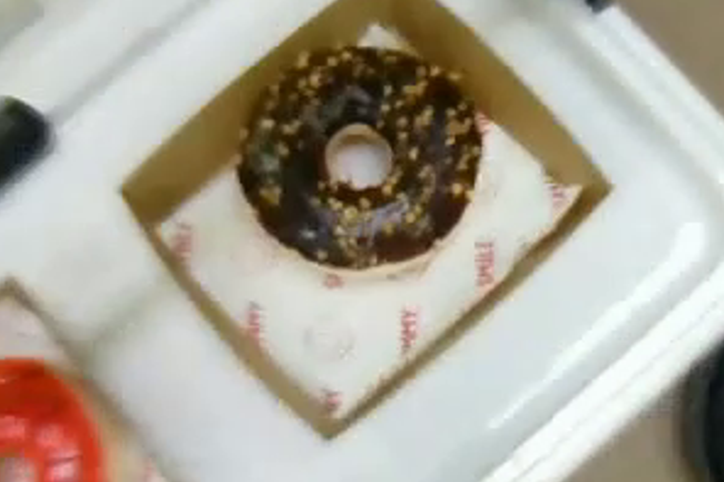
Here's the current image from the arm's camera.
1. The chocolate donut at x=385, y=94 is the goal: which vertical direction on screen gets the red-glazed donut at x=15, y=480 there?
up
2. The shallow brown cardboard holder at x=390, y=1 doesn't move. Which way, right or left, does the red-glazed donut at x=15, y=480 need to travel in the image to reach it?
right
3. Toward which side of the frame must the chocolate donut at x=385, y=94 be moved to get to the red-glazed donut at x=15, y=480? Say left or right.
left
